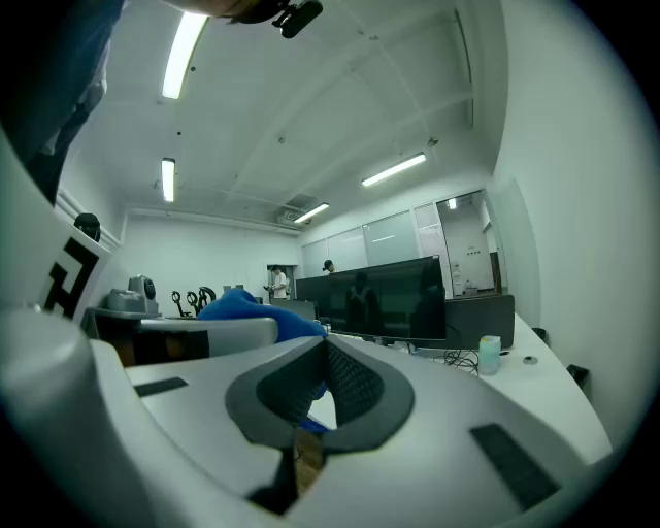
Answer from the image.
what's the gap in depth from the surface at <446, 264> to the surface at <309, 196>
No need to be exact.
The offset in depth of the surface at <309, 196> relative to the surface at <446, 264> is 1.7 metres.
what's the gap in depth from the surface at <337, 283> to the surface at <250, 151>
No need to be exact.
The offset in depth of the surface at <250, 151> relative to the surface at <337, 283> is 1.4 metres.
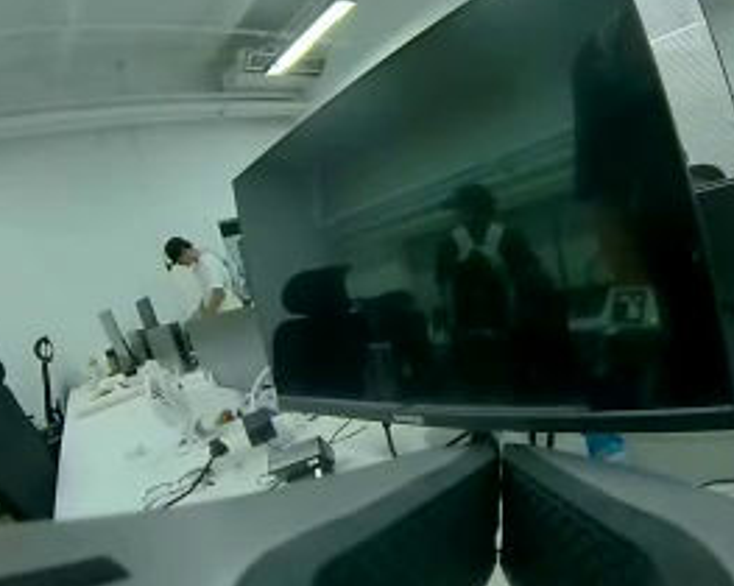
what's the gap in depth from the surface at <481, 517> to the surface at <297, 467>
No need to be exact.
The offset in depth of the surface at <297, 467> relative to the surface at <481, 517> is 0.5 metres.
